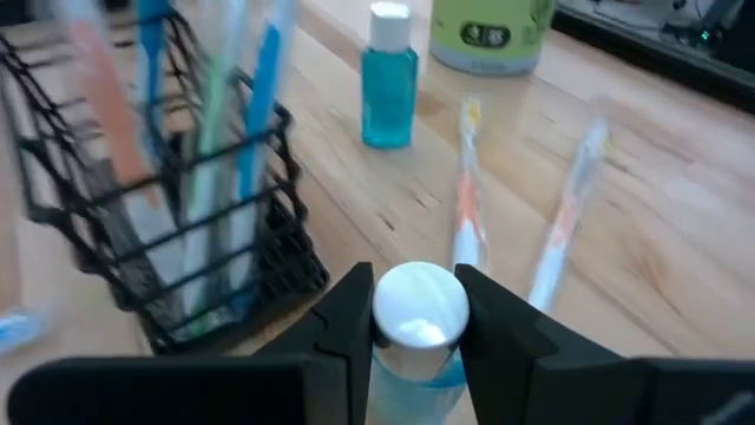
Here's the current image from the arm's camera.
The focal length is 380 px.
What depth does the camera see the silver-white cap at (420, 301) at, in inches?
Around 3.4 in
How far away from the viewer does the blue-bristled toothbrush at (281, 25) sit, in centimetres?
Around 11.1 cm
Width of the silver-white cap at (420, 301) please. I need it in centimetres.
Around 2.1 cm
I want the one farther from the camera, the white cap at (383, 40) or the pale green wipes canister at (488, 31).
The pale green wipes canister
